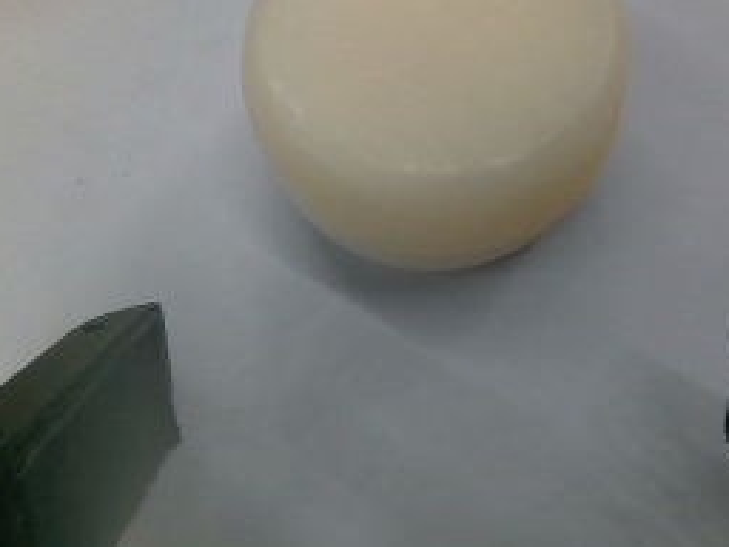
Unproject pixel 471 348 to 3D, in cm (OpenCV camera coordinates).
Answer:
(2.1, 1.5, 11.8)

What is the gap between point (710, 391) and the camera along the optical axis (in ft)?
0.364

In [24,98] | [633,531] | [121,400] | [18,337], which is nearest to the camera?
[121,400]

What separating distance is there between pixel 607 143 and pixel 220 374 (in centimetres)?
8.2

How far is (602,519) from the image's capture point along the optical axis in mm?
106

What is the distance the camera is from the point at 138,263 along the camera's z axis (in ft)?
0.434

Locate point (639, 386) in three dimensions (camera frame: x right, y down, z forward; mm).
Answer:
(51, 21, 113)

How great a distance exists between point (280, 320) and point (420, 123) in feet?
0.168

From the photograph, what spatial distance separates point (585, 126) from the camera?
0.094 meters

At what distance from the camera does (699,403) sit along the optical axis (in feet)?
0.363

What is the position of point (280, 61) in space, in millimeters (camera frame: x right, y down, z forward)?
(-13, -34, 100)

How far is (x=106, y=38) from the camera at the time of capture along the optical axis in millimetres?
153

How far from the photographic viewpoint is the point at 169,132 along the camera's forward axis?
14.2 cm

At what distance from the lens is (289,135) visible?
0.098 meters

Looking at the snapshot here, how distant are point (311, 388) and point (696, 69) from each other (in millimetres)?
107

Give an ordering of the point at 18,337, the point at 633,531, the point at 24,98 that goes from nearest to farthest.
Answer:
the point at 633,531 → the point at 18,337 → the point at 24,98

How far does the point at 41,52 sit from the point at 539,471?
0.148 meters

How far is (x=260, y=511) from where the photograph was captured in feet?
0.371

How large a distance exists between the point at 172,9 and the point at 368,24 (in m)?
0.076

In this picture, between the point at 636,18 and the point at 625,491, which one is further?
the point at 636,18

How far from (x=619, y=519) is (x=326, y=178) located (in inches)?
3.07

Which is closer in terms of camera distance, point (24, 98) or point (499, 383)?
point (499, 383)
